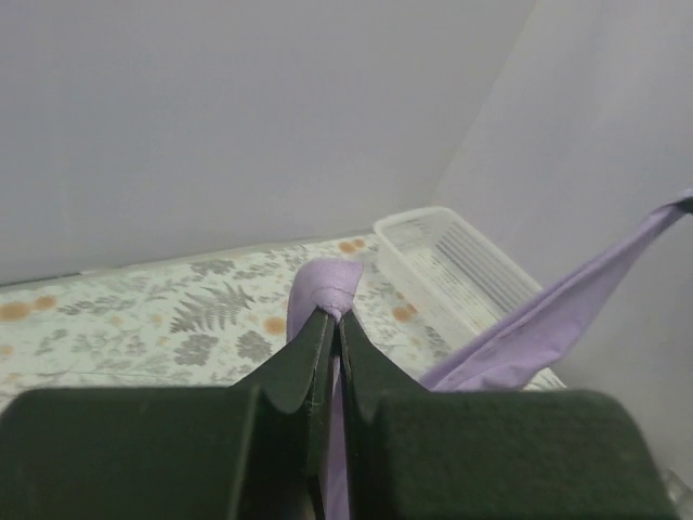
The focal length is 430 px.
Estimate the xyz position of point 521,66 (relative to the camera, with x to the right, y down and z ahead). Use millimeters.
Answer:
(378, -406, 866)

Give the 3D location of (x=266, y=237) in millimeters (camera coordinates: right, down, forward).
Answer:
(-150, -55, 898)

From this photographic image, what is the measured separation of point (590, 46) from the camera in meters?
0.76

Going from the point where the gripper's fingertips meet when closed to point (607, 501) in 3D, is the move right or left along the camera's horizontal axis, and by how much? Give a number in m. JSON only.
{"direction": "right", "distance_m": 0.020}

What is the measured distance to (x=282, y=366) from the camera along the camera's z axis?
0.09 metres

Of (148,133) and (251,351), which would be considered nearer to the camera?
(148,133)

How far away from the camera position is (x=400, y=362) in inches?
30.09

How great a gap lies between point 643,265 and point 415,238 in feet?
1.50

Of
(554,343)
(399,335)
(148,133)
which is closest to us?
(554,343)

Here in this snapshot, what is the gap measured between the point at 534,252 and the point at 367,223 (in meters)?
0.38

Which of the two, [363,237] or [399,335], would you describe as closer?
[399,335]

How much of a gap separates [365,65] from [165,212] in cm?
42.8

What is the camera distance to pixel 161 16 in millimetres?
526

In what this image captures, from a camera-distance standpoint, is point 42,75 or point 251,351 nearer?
point 42,75

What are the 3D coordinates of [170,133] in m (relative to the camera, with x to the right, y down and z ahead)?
(-0.252, -0.196, 0.635)

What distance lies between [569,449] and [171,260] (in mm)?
810

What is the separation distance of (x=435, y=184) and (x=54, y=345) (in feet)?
2.87

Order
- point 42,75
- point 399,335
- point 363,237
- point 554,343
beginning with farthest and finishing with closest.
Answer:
point 363,237, point 399,335, point 42,75, point 554,343

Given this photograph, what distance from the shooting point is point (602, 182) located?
30.72 inches

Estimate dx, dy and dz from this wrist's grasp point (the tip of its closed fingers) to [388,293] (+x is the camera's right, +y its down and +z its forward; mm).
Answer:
(106, 43, 740)

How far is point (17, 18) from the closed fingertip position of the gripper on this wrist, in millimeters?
547

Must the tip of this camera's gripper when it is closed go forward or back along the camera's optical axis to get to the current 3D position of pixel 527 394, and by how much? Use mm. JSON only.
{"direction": "back", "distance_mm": 115}

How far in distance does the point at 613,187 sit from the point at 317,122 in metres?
0.55

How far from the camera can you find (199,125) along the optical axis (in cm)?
65.1

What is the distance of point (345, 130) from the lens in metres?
0.81

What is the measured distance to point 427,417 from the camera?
0.106 feet

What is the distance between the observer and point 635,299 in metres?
0.77
